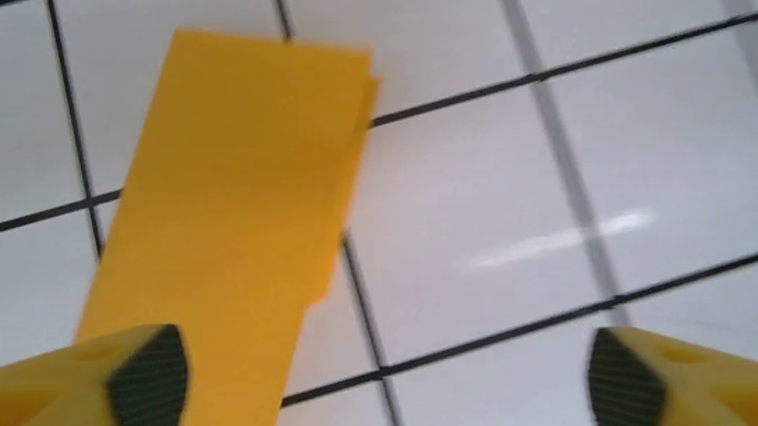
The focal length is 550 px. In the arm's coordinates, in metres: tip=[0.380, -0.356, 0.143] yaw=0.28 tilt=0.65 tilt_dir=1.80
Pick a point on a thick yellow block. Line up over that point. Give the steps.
Thick yellow block: pixel (225, 237)
Spot straight below the gripper: (371, 294)
Gap right in the image ≈ -0.058 m
Gap up in the image ≈ 0.023 m
Image right, in the arm's axes = (cos(yaw), sin(yaw)) = (cos(0.28), sin(0.28)) = (0.961, 0.276)
Image up, in the arm's axes = (-sin(yaw), cos(yaw)) = (-0.276, 0.961)
Move = gap right × image right + gap up × image up = -0.058 × (0.961, 0.276) + 0.023 × (-0.276, 0.961) = (-0.062, 0.006) m
Target = tip + move = (0.380, -0.356) + (-0.062, 0.006) = (0.318, -0.350) m
Length of the move = √((-0.062)² + 0.006²) = 0.062 m
Lined up before moving (within 0.02 m)? 0.062 ≥ 0.02, so no
